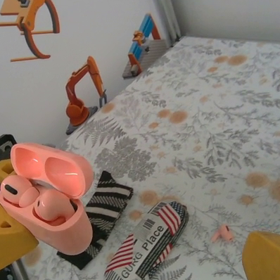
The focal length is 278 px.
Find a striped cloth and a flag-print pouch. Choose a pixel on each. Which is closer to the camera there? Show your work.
Striped cloth: at (105, 209), depth ≈ 49.9 cm
Flag-print pouch: at (147, 247), depth ≈ 39.1 cm
Depths: 39.1 < 49.9
Answer: flag-print pouch
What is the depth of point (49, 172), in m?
0.147
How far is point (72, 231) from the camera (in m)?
0.143
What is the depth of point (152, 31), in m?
0.857
